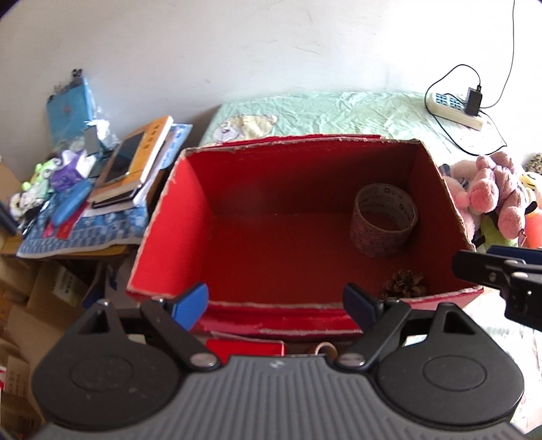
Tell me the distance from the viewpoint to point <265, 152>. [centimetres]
28.4
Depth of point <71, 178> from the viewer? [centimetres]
55.8
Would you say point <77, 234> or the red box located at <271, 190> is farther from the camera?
point <77, 234>
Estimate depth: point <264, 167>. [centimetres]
30.2
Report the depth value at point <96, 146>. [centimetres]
55.6
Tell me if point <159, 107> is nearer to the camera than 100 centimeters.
Yes.
